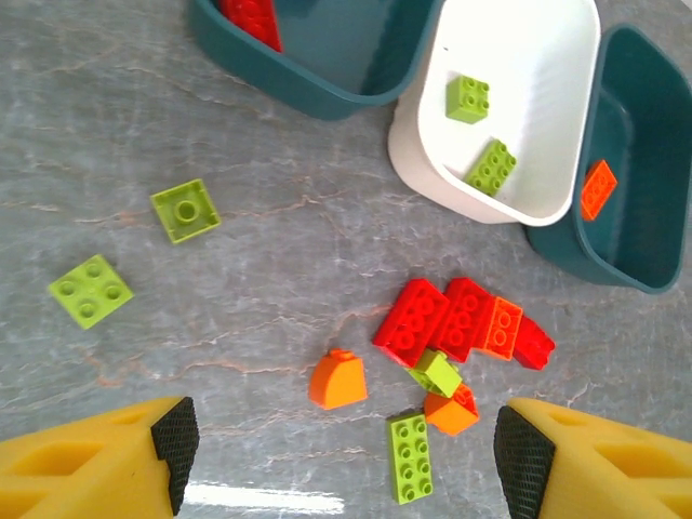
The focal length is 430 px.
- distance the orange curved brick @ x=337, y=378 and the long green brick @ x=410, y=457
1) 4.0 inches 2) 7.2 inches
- 1
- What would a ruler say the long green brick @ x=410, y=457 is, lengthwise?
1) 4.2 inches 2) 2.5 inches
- 2
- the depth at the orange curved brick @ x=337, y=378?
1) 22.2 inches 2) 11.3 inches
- 2
